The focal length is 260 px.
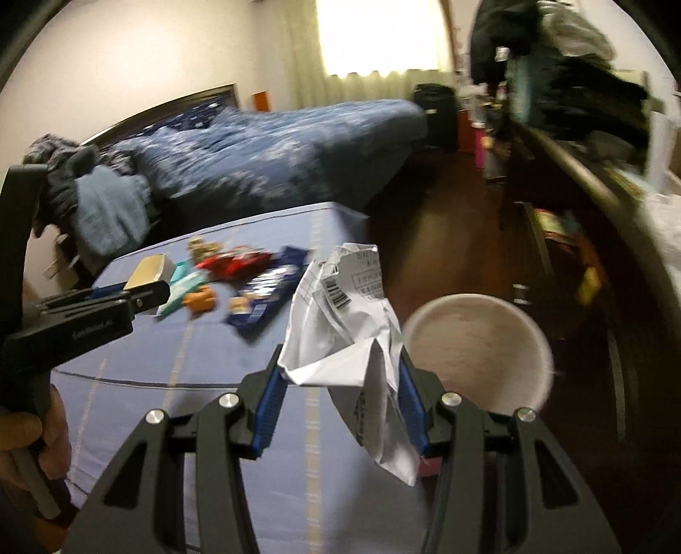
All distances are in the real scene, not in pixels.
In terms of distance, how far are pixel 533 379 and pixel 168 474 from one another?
0.393 metres

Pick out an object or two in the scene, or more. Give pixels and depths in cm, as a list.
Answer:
- floor (447, 221): 133.4 cm
- dark headboard (170, 108): 163.2 cm

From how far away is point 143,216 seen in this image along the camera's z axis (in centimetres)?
70.2

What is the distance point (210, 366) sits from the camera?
0.774 ft

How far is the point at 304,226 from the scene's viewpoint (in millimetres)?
423

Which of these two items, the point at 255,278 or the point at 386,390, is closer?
the point at 386,390

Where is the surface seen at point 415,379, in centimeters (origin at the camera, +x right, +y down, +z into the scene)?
(2.7, 3.5, 8.8)

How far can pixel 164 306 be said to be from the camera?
0.974 ft

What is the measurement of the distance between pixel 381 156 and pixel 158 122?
1972 mm

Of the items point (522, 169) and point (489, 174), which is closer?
point (522, 169)

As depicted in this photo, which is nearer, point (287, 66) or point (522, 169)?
point (522, 169)

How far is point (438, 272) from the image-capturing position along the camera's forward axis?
1044 mm

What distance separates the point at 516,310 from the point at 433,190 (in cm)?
154.0

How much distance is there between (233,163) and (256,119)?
1843 millimetres

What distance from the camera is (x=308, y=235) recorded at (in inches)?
15.79

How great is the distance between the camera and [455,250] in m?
1.139

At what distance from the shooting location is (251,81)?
8.009ft

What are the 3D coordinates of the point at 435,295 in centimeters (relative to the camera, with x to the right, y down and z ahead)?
(35.6, 4.8, 95.0)
